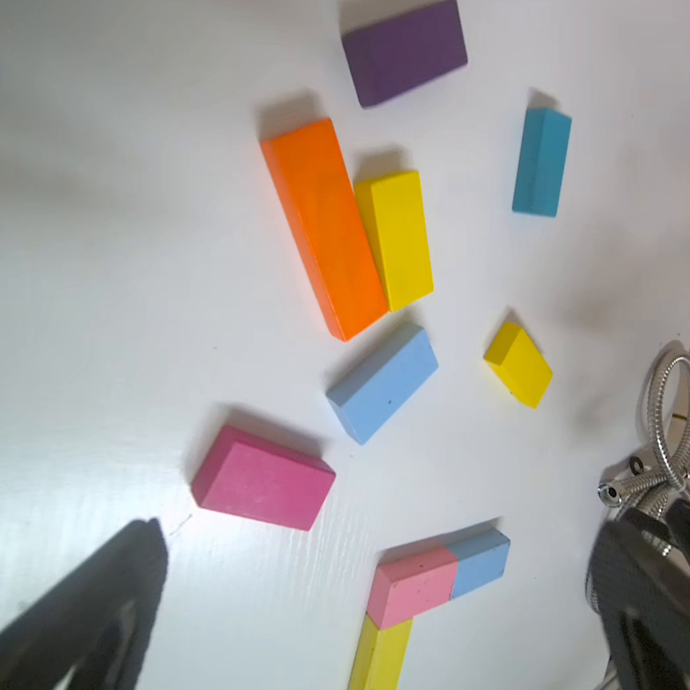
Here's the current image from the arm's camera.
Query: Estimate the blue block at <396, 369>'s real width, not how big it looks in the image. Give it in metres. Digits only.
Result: 0.030
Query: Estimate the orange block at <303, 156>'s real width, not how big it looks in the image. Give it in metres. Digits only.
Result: 0.030
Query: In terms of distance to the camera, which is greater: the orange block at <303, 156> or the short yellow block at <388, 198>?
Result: short yellow block
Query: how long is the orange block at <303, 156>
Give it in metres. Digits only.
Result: 0.087
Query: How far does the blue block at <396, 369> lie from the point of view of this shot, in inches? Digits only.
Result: 9.1
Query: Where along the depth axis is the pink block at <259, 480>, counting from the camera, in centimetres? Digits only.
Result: 19.5
